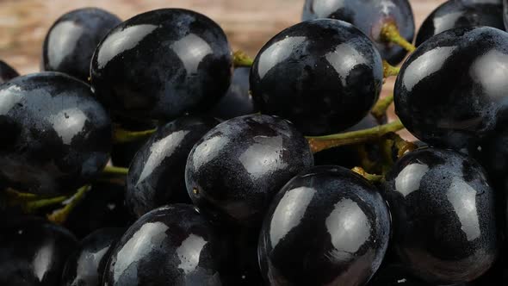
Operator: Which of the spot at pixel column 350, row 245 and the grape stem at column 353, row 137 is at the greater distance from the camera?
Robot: My answer is the grape stem at column 353, row 137.
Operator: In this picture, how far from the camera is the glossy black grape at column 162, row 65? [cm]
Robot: Around 19.8 centimeters.
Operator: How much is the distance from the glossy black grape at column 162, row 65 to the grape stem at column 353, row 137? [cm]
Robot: I'd say 3.5 centimeters.
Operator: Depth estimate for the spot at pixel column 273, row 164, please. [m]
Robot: Somewhere near 0.180 meters.
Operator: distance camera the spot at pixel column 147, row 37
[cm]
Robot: Roughly 19.9 centimeters from the viewpoint.
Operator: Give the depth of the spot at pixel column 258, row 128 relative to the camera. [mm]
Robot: Close to 182 millimeters.
